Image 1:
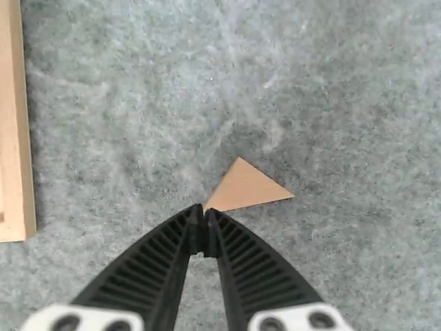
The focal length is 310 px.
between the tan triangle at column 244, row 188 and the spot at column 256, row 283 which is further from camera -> tan triangle at column 244, row 188
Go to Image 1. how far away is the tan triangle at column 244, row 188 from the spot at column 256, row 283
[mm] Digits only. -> 66
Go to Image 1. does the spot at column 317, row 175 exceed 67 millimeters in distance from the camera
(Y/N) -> Y
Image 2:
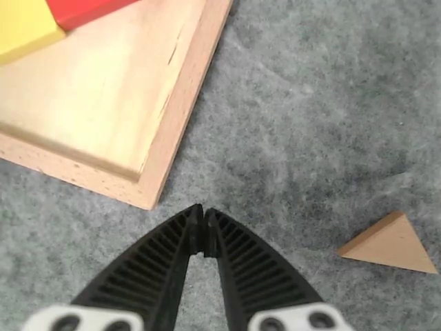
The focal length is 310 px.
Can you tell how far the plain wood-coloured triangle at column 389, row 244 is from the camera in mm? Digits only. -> 139
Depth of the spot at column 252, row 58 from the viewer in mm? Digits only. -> 141
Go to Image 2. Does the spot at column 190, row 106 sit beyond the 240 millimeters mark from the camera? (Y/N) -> N
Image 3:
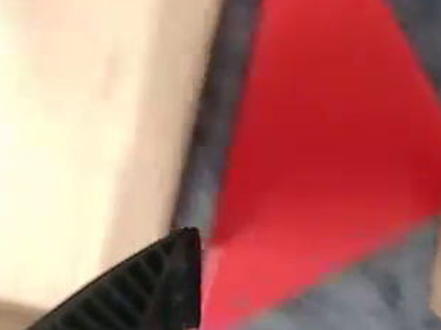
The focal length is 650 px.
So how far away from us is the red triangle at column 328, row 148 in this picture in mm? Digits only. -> 128
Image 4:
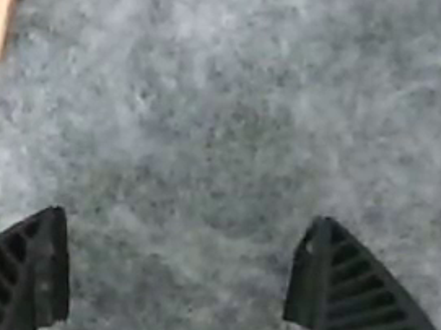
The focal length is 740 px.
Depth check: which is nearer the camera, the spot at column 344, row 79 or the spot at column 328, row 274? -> spot at column 328, row 274
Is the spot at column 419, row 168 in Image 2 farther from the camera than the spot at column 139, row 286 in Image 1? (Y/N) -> Y
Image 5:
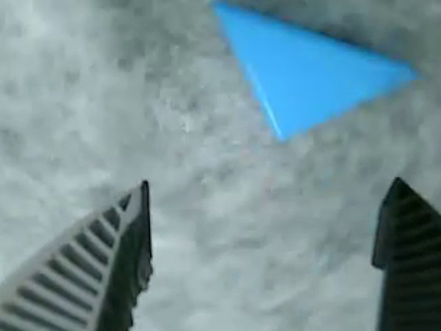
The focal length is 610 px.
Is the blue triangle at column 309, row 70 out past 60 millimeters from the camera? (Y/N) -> Y
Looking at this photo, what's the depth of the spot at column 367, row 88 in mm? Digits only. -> 138
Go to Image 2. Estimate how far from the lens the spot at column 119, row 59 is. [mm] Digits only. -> 137
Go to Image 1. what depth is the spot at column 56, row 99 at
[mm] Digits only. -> 156
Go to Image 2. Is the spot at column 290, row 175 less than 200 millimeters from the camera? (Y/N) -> Y
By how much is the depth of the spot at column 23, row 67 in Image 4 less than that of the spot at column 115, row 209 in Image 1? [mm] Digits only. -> 31
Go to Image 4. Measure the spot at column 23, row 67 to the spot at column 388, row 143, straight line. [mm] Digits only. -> 69
